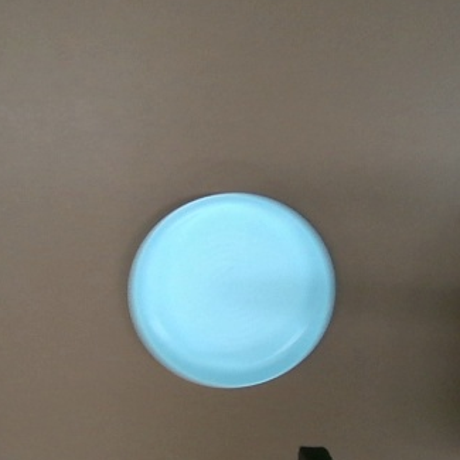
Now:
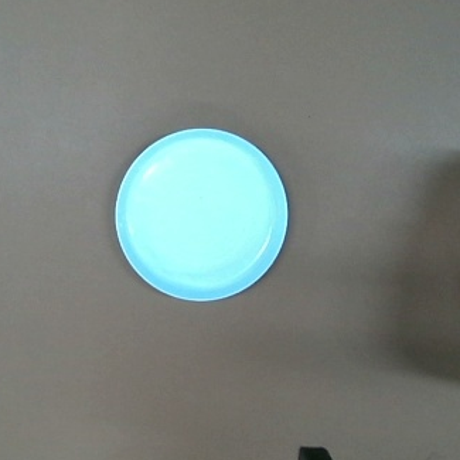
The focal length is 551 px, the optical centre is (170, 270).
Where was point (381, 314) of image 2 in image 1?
[443, 392]
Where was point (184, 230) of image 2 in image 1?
[212, 305]
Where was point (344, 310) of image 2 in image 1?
[399, 388]
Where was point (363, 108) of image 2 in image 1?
[420, 157]
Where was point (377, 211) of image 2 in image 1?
[438, 276]
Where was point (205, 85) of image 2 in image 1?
[231, 138]
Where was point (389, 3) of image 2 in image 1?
[452, 29]
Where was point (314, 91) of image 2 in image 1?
[362, 139]
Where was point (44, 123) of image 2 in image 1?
[45, 190]
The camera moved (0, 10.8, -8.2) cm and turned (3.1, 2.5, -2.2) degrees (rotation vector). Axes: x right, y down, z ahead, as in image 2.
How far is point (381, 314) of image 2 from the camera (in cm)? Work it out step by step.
Same point in image 1: (443, 392)
Lens distortion: small
With the camera's turn undone = (443, 392) rotated by (-3.1, -2.5, 2.2) degrees = (412, 431)
Parallax in y = 431 − 314 = 117 px
Pixels from centre = 431 − 270 = 161 px
Depth = (focal length × move down − pixels from centre × move ahead) / parallax = (551 × 10.8 − 161 × (-8.2)) / 117 = (5950.8 − (-1320.2)) / 117 = 7271 / 117 = 62.1 cm
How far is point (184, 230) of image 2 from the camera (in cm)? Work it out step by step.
Same point in image 1: (212, 305)
Lens distortion: small
With the camera's turn undone = (212, 305) rotated by (-3.1, -2.5, 2.2) degrees = (186, 336)
Parallax in y = 336 − 230 = 106 px
Pixels from centre = 336 − 270 = 66 px
Depth = (focal length × move down − pixels from centre × move ahead) / parallax = (551 × 10.8 − 66 × (-8.2)) / 106 = (5950.8 − (-541.2)) / 106 = 6492 / 106 = 61.2 cm
